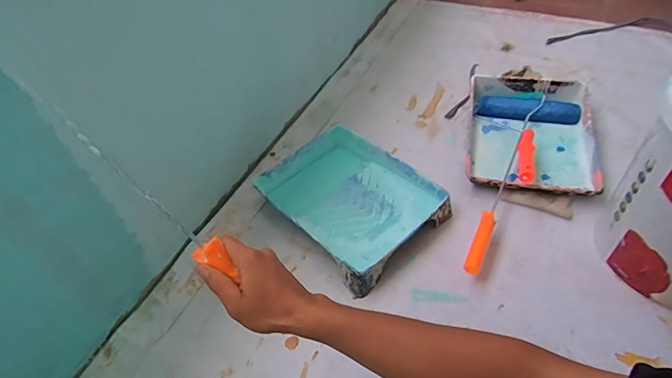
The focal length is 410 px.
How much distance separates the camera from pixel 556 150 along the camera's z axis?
35.88 inches

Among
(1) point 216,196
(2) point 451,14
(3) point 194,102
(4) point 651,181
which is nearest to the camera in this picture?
(4) point 651,181

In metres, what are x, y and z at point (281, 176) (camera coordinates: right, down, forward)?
(-0.120, -0.027, 0.906)

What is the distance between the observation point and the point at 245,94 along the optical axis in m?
0.898

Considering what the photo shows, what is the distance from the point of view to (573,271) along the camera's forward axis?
76.3 centimetres

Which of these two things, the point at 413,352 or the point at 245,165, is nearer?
the point at 413,352

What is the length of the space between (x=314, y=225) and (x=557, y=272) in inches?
18.55

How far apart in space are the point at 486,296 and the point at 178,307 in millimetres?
574

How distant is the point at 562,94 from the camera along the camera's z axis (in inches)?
38.81

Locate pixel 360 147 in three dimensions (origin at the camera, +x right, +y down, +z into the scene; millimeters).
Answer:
(56, -96, 950)

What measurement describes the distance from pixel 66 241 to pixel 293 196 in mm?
415

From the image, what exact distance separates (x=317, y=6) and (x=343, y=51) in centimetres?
18.6

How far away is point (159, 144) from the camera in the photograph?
743 mm

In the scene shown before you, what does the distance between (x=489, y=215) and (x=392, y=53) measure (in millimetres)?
686

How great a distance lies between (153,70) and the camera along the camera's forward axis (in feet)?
2.275

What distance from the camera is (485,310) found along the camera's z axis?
69.6 cm

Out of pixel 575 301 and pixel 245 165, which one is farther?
pixel 245 165

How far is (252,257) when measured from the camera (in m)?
0.428

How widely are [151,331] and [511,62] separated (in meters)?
1.132

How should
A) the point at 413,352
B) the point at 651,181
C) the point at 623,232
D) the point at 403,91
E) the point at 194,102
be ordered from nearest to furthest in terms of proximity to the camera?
1. the point at 413,352
2. the point at 651,181
3. the point at 623,232
4. the point at 194,102
5. the point at 403,91

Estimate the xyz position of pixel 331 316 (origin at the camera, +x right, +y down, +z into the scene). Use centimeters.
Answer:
(-0.5, 12.7, 40.5)

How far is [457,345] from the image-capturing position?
1.228 feet

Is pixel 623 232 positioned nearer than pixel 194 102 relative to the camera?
Yes
